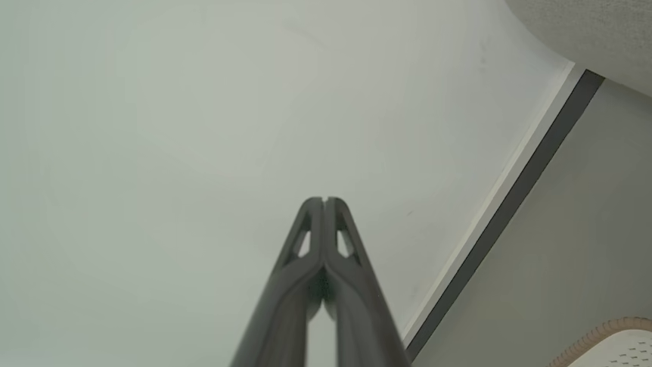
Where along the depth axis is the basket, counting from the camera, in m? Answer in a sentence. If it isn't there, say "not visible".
The z-distance from the camera to the basket is 0.366 meters.
